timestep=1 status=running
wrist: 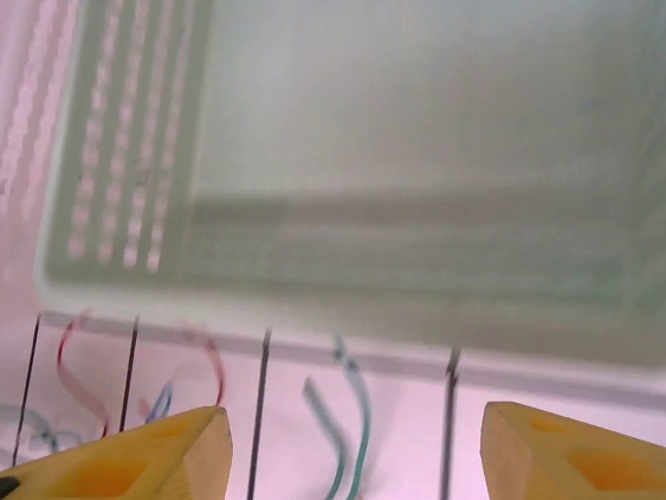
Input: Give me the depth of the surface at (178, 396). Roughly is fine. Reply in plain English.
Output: From where the picture was taken, the surface at (178, 396) is about 11 in away.
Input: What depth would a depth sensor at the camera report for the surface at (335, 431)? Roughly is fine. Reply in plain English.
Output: The camera depth at the surface at (335, 431) is 9 in.
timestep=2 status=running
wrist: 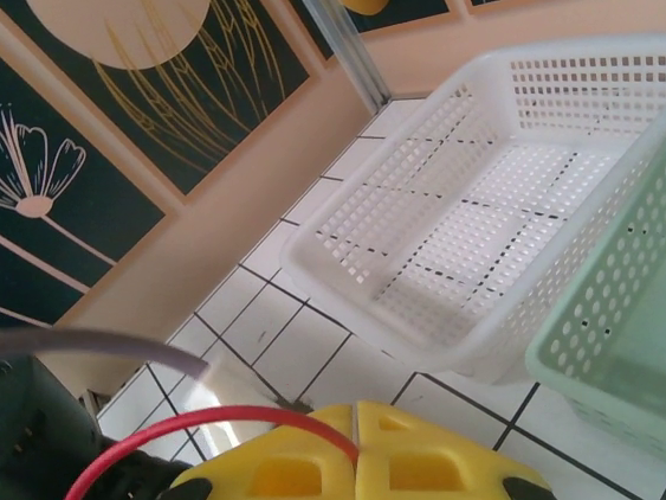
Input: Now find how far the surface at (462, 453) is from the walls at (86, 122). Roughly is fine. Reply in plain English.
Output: Measured point to point, the walls at (86, 122) and the surface at (462, 453) are 29 in apart.
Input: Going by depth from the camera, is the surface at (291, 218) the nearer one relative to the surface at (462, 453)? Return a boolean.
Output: false
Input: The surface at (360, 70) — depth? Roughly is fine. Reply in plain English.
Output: In this image, the depth of the surface at (360, 70) is roughly 34 in.
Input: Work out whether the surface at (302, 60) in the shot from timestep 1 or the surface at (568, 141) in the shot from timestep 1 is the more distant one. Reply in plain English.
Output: Checking the surface at (302, 60) in the shot from timestep 1 against the surface at (568, 141) in the shot from timestep 1, the farther from the camera turns out to be the surface at (302, 60) in the shot from timestep 1.
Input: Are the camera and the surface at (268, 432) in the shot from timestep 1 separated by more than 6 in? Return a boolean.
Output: true
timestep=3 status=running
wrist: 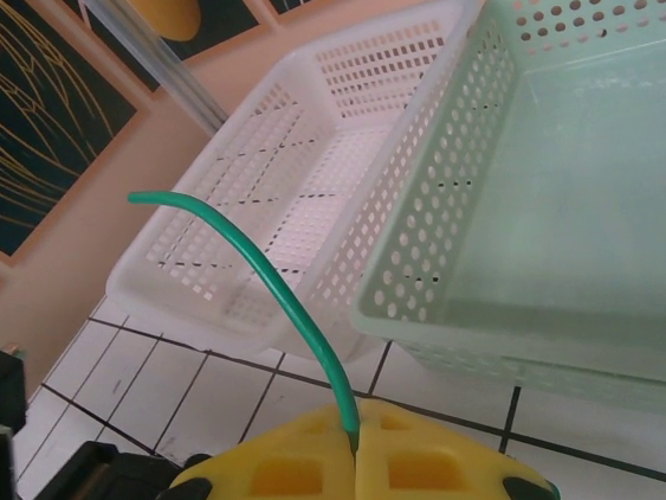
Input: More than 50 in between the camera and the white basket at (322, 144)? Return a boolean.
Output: false
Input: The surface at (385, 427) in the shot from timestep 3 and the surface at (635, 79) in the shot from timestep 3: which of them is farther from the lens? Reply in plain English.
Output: Between the surface at (385, 427) in the shot from timestep 3 and the surface at (635, 79) in the shot from timestep 3, the more distant from the lens is the surface at (635, 79) in the shot from timestep 3.
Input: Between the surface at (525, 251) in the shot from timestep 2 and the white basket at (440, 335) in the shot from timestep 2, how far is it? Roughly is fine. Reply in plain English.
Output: The actual distance between the white basket at (440, 335) in the shot from timestep 2 and the surface at (525, 251) in the shot from timestep 2 is close to 5 in.
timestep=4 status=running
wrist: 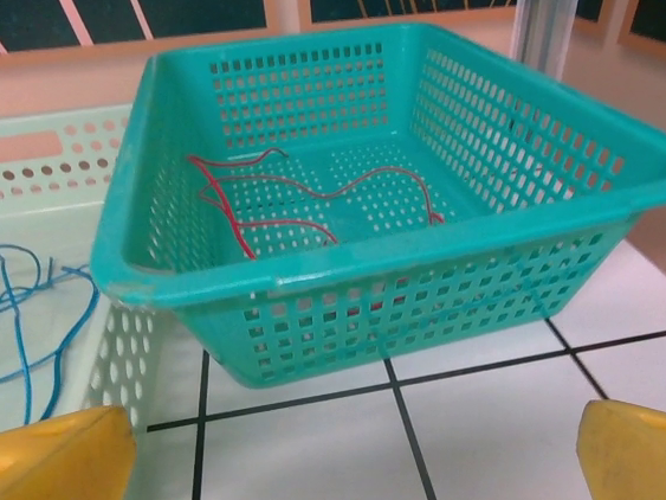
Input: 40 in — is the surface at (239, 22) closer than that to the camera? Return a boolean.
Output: true
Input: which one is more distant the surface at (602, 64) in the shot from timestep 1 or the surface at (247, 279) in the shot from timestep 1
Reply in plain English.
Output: Checking the surface at (602, 64) in the shot from timestep 1 against the surface at (247, 279) in the shot from timestep 1, the farther from the camera turns out to be the surface at (247, 279) in the shot from timestep 1.
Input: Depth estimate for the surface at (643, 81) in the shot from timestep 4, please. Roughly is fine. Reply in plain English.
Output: The distance between the lens and the surface at (643, 81) in the shot from timestep 4 is 14 in.
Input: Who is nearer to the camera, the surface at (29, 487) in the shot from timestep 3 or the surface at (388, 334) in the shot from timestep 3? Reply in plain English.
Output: Measured from the camera, the closer of the surface at (29, 487) in the shot from timestep 3 and the surface at (388, 334) in the shot from timestep 3 is the surface at (388, 334) in the shot from timestep 3.
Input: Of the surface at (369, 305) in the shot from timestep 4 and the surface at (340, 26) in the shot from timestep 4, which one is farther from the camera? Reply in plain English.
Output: Of the surface at (340, 26) in the shot from timestep 4 and the surface at (369, 305) in the shot from timestep 4, the camera is farther from the surface at (340, 26) in the shot from timestep 4.
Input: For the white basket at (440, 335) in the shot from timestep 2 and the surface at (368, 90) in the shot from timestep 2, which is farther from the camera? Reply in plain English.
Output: Looking at the white basket at (440, 335) in the shot from timestep 2 and the surface at (368, 90) in the shot from timestep 2, the one further back is the surface at (368, 90) in the shot from timestep 2.
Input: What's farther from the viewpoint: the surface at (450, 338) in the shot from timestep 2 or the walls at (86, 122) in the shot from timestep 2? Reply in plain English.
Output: Comparing the walls at (86, 122) in the shot from timestep 2 and the surface at (450, 338) in the shot from timestep 2, the more distant object is the walls at (86, 122) in the shot from timestep 2.
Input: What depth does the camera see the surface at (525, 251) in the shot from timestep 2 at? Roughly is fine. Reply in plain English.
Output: From the look of it, the surface at (525, 251) in the shot from timestep 2 is 17 in from the camera.
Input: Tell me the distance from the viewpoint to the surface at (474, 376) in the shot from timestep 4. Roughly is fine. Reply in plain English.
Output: The camera sees the surface at (474, 376) in the shot from timestep 4 at a depth of 10 in.
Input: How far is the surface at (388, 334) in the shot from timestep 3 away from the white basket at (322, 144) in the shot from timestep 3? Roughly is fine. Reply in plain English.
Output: The straight-line distance between the surface at (388, 334) in the shot from timestep 3 and the white basket at (322, 144) in the shot from timestep 3 is 15 in.
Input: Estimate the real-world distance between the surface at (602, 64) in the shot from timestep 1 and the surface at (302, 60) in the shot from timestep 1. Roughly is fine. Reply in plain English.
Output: The Euclidean distance from the surface at (602, 64) in the shot from timestep 1 to the surface at (302, 60) in the shot from timestep 1 measures 6 in.
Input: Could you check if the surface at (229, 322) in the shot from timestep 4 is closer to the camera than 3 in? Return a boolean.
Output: false
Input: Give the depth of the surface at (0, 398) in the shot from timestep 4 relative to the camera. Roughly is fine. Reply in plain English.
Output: The camera is separated from the surface at (0, 398) in the shot from timestep 4 by 10 in.
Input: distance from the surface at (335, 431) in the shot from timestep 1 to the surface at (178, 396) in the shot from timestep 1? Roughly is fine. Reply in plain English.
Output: The distance from the surface at (335, 431) in the shot from timestep 1 to the surface at (178, 396) in the shot from timestep 1 is 4 in.
